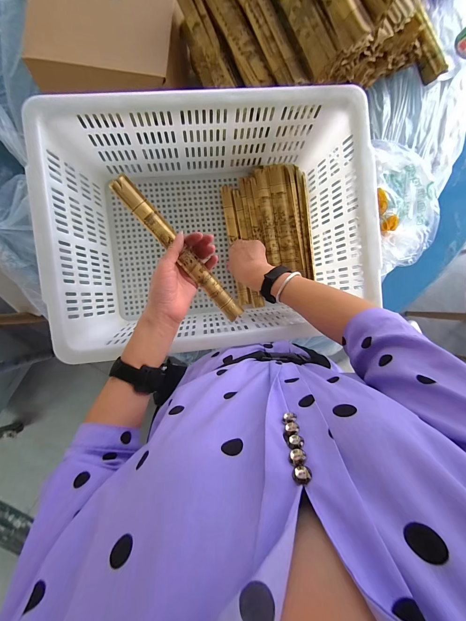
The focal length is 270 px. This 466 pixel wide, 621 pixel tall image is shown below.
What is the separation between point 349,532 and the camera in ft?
0.477

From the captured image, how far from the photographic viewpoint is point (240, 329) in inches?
18.38

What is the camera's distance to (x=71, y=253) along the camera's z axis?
461 millimetres

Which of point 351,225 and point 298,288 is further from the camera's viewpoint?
point 351,225

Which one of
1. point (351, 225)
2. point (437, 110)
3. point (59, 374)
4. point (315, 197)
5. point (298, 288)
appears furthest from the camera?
point (59, 374)

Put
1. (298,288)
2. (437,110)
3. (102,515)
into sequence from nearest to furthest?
1. (102,515)
2. (298,288)
3. (437,110)

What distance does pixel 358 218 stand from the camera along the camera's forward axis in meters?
0.471

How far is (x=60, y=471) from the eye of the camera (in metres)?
0.294

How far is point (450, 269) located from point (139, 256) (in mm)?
1489

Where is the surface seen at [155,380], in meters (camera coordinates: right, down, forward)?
(-0.111, 0.100, 0.392)

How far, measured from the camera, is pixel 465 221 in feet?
2.281

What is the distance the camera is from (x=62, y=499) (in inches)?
10.97

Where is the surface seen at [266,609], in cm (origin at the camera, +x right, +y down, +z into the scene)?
(1.5, 13.6, 12.4)

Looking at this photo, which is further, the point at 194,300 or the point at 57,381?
the point at 57,381

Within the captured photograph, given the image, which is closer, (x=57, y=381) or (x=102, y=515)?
(x=102, y=515)

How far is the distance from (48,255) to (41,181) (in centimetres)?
11.2

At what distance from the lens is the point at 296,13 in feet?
1.425

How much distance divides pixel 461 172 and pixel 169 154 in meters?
0.722

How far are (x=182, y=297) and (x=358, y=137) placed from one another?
1.299 ft

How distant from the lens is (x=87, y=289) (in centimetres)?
49.5

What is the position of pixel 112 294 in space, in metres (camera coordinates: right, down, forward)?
(-0.256, -0.034, 0.583)

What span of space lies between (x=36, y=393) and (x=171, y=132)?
137.7 cm

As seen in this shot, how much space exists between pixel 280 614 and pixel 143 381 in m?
0.289
